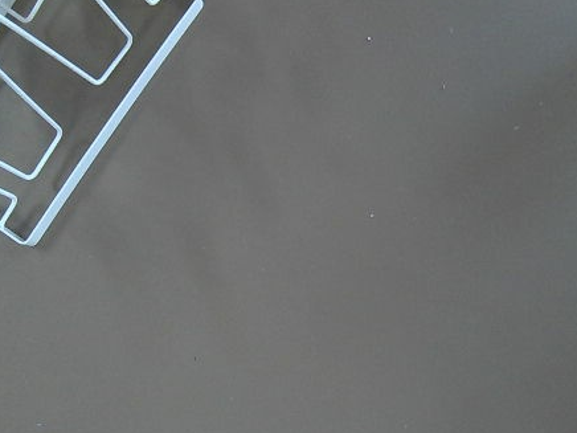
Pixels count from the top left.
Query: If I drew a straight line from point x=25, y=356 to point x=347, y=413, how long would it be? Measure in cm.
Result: 23.6
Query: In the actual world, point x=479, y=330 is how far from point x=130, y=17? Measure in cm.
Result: 34.6
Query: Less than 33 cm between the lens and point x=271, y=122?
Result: No.
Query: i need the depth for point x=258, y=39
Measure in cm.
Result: 47.1
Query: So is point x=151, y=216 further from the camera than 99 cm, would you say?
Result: No.
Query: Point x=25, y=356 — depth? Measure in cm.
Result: 44.3
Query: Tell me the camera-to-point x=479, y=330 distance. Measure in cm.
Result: 42.5
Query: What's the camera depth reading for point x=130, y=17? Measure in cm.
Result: 47.8
